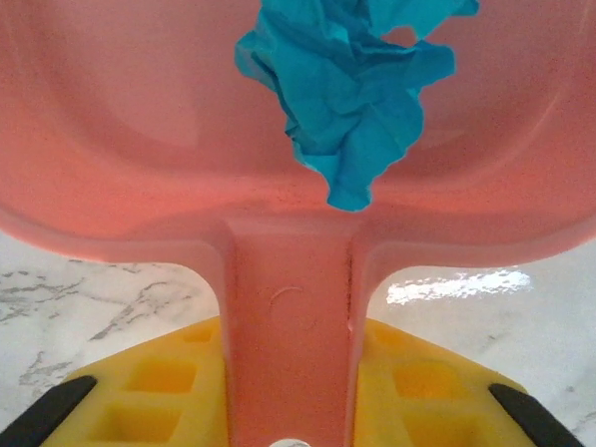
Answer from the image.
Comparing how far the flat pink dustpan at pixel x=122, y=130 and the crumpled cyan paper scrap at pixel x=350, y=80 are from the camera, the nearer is the crumpled cyan paper scrap.
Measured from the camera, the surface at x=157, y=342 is 75 mm away.
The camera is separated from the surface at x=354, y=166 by 70 mm.
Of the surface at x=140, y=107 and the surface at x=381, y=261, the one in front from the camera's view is the surface at x=381, y=261.
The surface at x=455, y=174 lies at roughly 93 mm from the camera.
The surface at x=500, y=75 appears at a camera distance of 87 mm.
